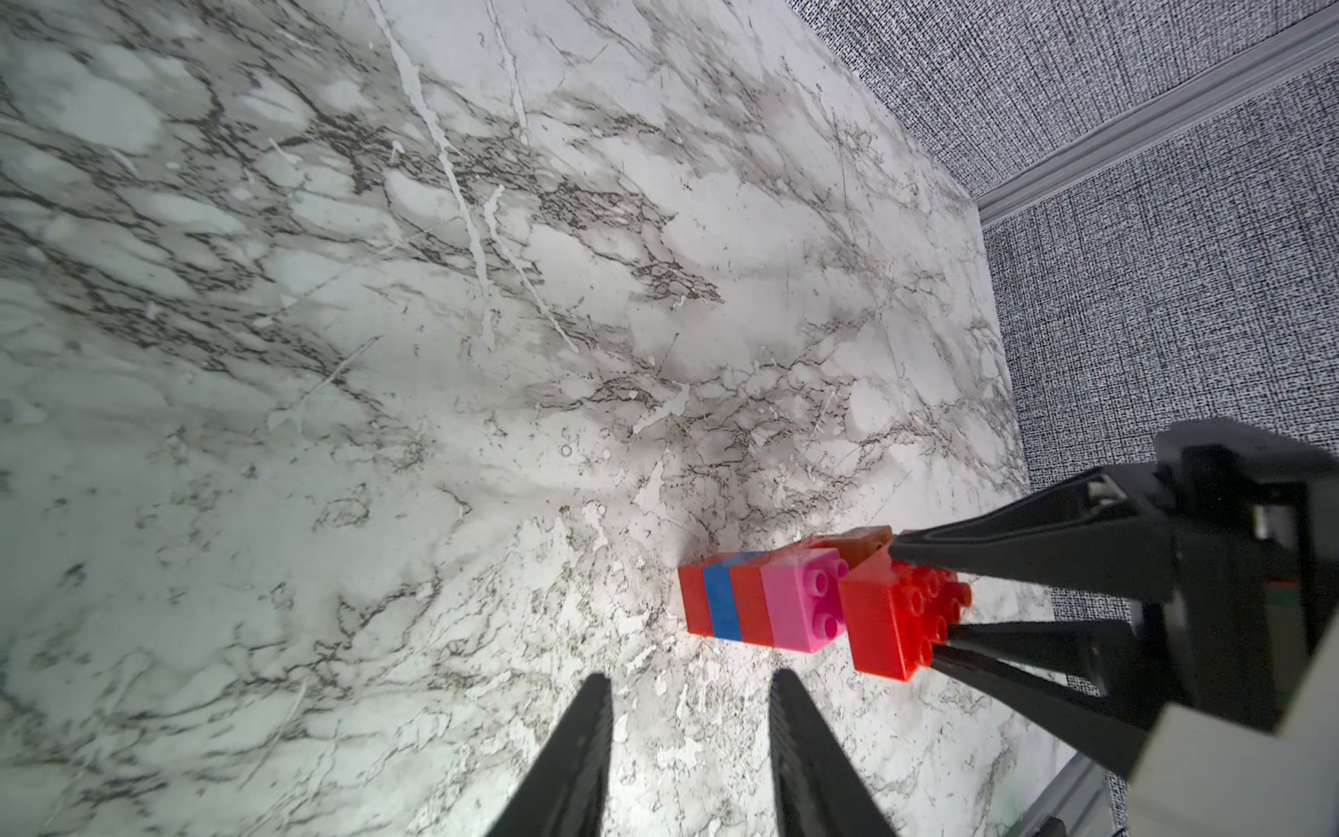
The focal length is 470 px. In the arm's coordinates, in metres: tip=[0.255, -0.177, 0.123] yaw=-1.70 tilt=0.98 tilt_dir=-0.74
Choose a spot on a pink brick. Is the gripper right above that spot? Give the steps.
Pink brick: pixel (802, 577)
Spot straight below the gripper: (684, 691)
Gap right in the picture ≈ 0.087 m
Gap up in the picture ≈ 0.019 m
Picture right, in the arm's axes = (cos(yaw), sin(yaw)) = (cos(-1.70), sin(-1.70)) = (-0.129, -0.992)
Picture up, in the arm's axes = (-sin(yaw), cos(yaw)) = (0.992, -0.129)
Move = gap right × picture right + gap up × picture up = 0.087 × (-0.129, -0.992) + 0.019 × (0.992, -0.129) = (0.008, -0.089) m
Target = tip + move = (0.255, -0.177) + (0.008, -0.089) = (0.263, -0.266) m
Distance to move = √(0.008² + (-0.089)²) = 0.089 m
Lined up (within 0.02 m)? 0.089 ≥ 0.02, so no
